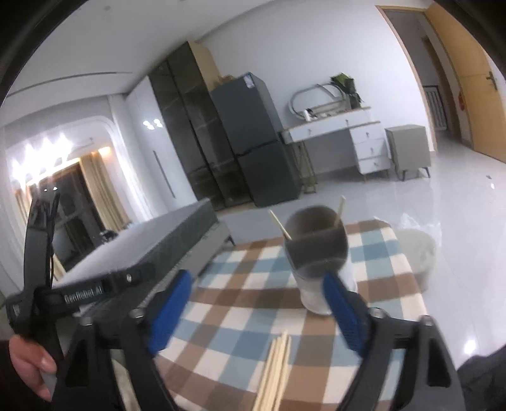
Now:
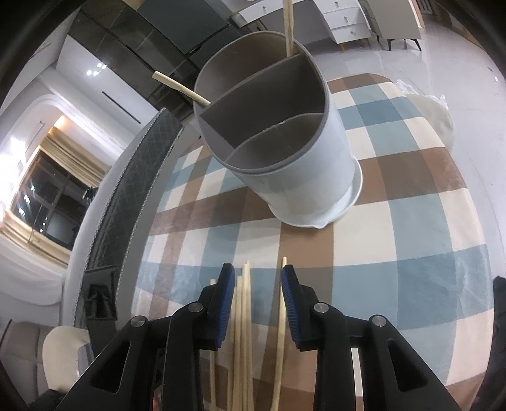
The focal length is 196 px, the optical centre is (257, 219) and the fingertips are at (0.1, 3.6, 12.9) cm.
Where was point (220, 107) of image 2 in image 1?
[297, 245]
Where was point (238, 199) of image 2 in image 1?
[278, 294]
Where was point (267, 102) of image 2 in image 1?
[319, 247]
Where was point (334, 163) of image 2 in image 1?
[345, 283]
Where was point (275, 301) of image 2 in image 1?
[299, 352]
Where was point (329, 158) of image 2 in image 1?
[342, 280]
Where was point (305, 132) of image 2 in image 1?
[334, 266]
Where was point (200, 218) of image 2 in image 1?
[245, 301]
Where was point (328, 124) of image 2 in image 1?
[346, 264]
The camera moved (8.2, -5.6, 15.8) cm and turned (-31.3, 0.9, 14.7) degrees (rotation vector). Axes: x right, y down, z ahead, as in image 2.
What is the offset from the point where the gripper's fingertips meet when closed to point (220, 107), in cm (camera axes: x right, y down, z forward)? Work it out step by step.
Match in image 1: (297, 245)
Lens distortion: too large to triangulate
Estimated depth ≈ 15.0 cm
Right of the camera ≈ -3.3 cm
Down from the camera ≈ -9.9 cm
From the fingertips = (right, down, depth) - fingertips = (-3.3, -9.9, 15.0) - (0.1, 3.6, 12.9) = (-3.4, -13.5, 2.1) cm
Is that point where the fingertips would close? no
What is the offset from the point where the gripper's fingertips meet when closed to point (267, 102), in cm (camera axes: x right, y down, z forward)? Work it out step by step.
Match in image 1: (319, 247)
Lens distortion: too large to triangulate
Estimated depth ≈ 14.5 cm
Right of the camera ≈ 0.8 cm
Down from the camera ≈ -10.0 cm
From the fingertips = (right, down, depth) - fingertips = (0.8, -10.0, 14.5) - (0.1, 3.6, 12.9) = (0.7, -13.6, 1.6) cm
Is that point where the fingertips would close? no
